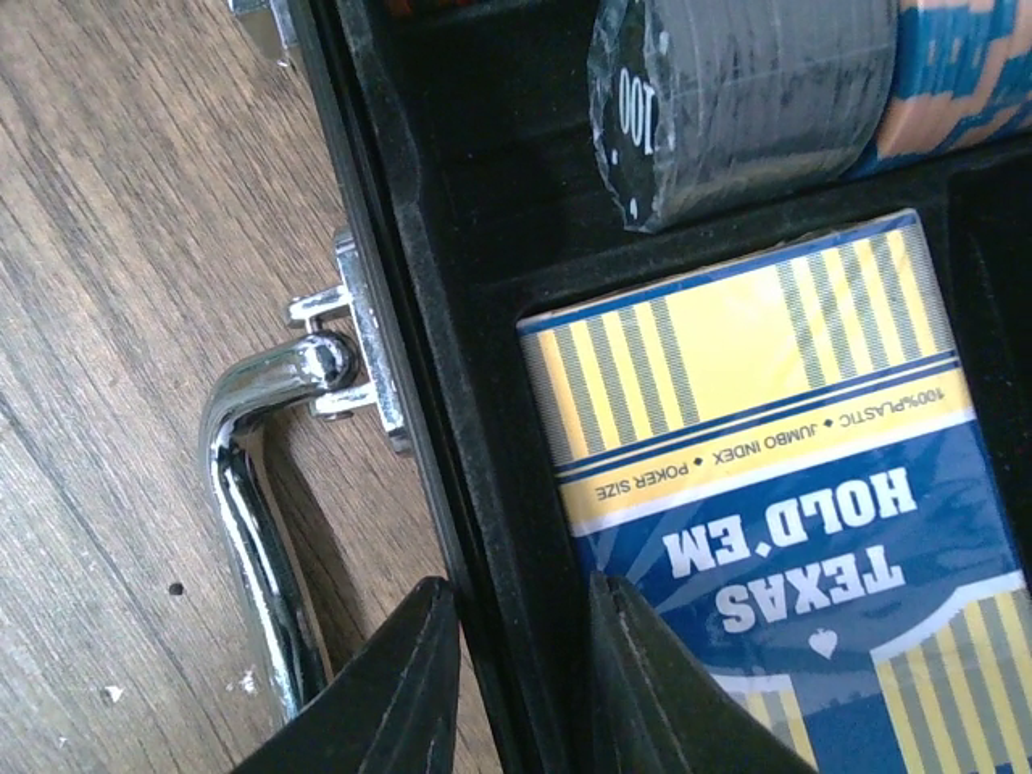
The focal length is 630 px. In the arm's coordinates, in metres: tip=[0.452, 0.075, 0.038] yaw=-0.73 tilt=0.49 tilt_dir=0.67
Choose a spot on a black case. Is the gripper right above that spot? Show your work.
Black case: pixel (486, 218)
Spot straight below the gripper: (523, 614)
Gap right in the picture ~ -0.004 m
Gap up in the picture ~ 0.065 m
Picture right, in the arm's axes = (cos(yaw), sin(yaw)) = (cos(-0.73), sin(-0.73)) = (0.745, -0.667)
Picture up, in the arm's axes = (-sin(yaw), cos(yaw)) = (0.667, 0.745)
Move = gap right * picture right + gap up * picture up = -0.004 * (0.745, -0.667) + 0.065 * (0.667, 0.745) = (0.040, 0.051) m
New position = tip + move = (0.452, 0.075) + (0.040, 0.051) = (0.492, 0.126) m
Distance to move = sqrt(0.040**2 + 0.051**2) = 0.065 m
Lined up (within 0.02 m)? 0.065 >= 0.02, so no
